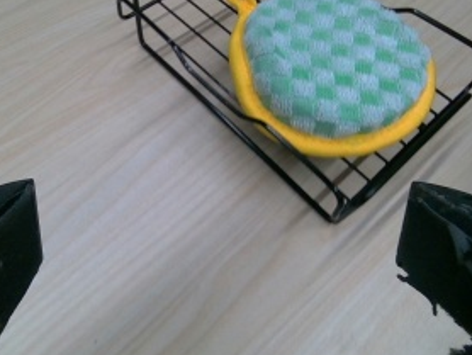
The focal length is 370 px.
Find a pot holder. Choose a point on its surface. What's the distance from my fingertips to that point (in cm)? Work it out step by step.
Where the fingertips would meet: at (216, 197), depth ≈ 11.4 cm
Pot holder: at (335, 63), depth ≈ 20.5 cm
Ahead = object depth - fingertip depth = 20.5 - 11.4 = 9.1 cm
Right of the fingertips ≈ 7.4 cm
Down from the fingertips ≈ -6.9 cm
Straight-line distance = sqrt(ahead^2 + right^2 + down^2) = sqrt(9.1^2 + 7.4^2 + (-6.9)^2) = 13.6 cm
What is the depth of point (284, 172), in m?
0.24
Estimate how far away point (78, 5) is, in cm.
31.6
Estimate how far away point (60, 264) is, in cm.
21.6
